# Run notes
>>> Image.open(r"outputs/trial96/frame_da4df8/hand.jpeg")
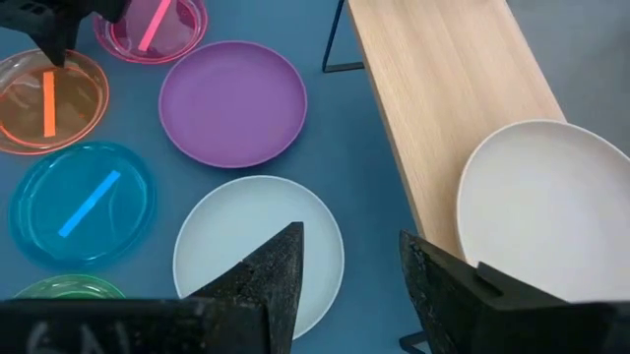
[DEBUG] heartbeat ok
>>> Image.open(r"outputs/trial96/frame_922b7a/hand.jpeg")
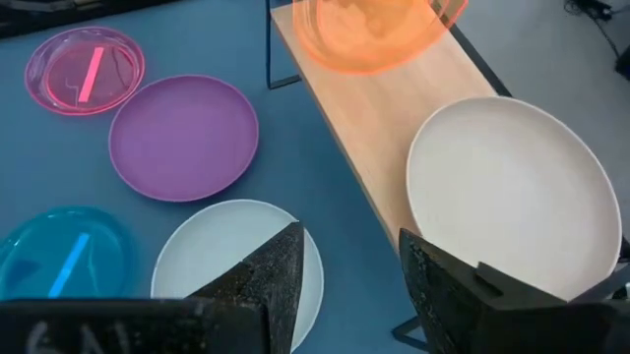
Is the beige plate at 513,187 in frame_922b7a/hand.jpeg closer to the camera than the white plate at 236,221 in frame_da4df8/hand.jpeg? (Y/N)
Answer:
Y
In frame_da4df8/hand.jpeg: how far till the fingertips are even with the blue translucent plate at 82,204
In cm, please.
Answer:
25.2
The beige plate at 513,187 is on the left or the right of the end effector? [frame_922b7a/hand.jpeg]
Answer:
right
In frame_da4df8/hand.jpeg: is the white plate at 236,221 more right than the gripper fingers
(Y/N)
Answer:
N
